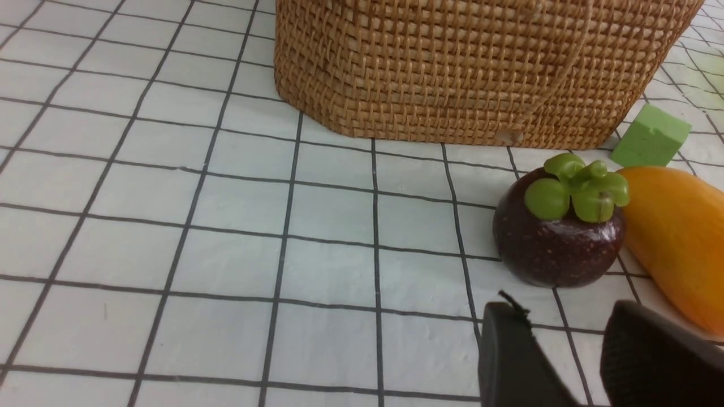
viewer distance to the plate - Not found.
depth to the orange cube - Not in this picture.
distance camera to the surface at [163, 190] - 11 inches.
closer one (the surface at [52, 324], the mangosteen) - The surface at [52, 324].
